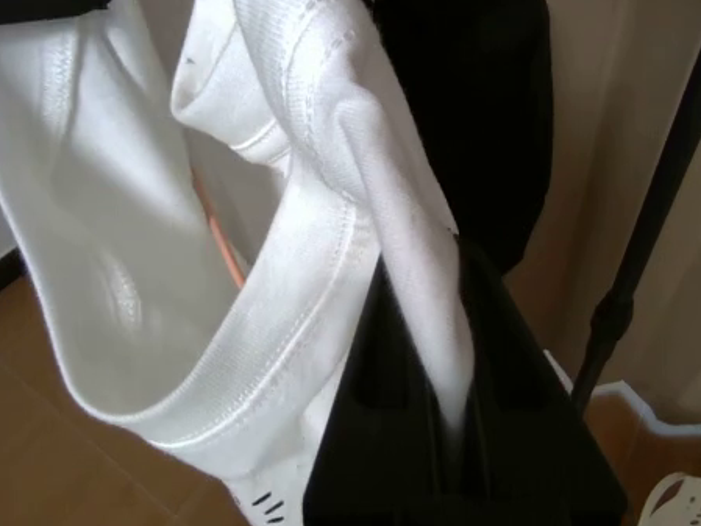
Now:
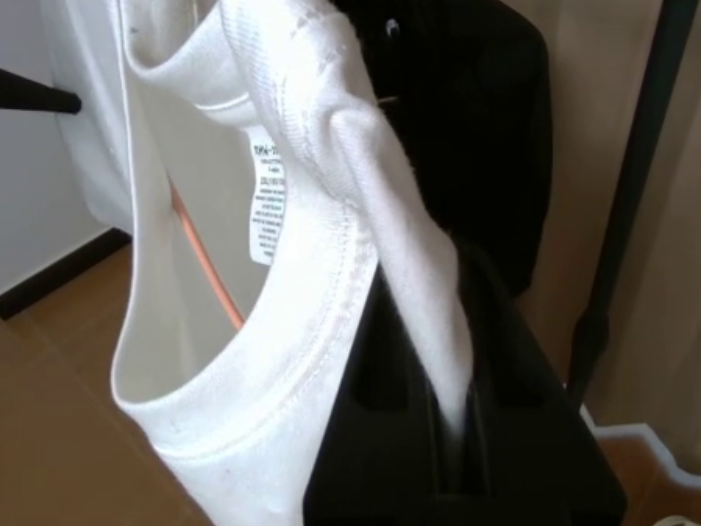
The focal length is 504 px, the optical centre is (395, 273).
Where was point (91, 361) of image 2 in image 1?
[43, 371]
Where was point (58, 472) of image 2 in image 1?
[22, 495]
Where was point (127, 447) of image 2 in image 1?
[96, 459]
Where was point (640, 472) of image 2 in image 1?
[622, 426]
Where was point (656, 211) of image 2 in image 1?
[640, 174]
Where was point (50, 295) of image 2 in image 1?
out of view
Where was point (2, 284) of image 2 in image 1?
out of view
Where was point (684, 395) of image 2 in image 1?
[663, 351]
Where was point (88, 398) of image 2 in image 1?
[45, 412]
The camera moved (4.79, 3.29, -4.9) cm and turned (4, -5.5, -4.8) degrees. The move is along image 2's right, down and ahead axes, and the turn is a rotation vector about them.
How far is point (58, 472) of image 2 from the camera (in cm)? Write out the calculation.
Match in image 1: (22, 495)
Lens distortion: too large to triangulate
Depth: about 132.3 cm
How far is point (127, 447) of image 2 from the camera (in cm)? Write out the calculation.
Match in image 1: (96, 459)
Lens distortion: small
Corrected for the turn = (96, 459) rotated by (-4, 5.5, 4.8) degrees = (136, 466)
Disparity in y = 466 - 447 = 19 px
Pixels from centre = 466 - 273 = 193 px
Depth = (focal length * move down - pixels from centre * move ahead) / disparity = (504 * 3.29 - 193 * (-4.9)) / 19 = (1658.16 - (-945.7)) / 19 = 2603.86 / 19 = 137.0 cm
